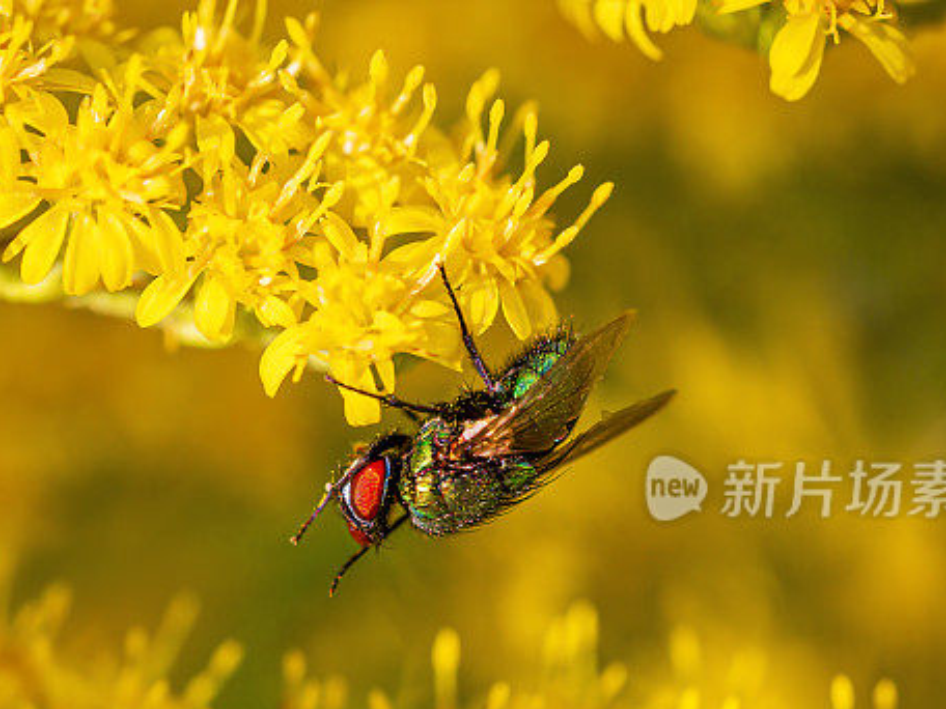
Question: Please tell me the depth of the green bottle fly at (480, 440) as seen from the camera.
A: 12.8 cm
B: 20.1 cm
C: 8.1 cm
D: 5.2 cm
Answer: C: 8.1 cm

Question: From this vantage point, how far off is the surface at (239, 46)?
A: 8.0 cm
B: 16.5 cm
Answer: A: 8.0 cm

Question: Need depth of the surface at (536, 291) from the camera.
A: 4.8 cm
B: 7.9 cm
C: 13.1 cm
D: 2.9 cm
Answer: B: 7.9 cm

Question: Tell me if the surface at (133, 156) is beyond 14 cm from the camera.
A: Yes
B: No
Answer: B: No

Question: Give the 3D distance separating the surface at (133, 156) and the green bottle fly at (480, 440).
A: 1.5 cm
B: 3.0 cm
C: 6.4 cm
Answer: A: 1.5 cm

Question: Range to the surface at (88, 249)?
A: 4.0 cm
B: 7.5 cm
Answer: B: 7.5 cm

